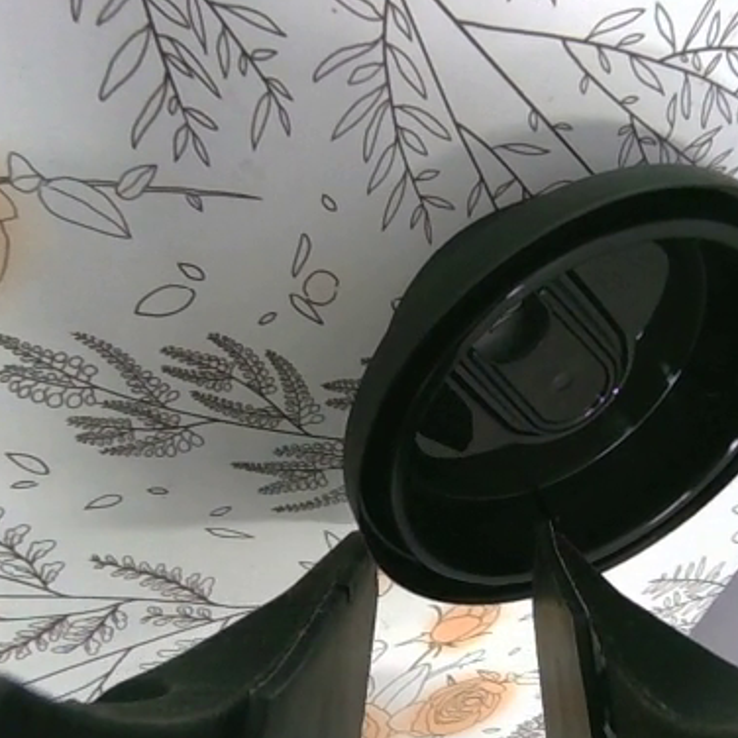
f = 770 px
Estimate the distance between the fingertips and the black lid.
0.043 meters
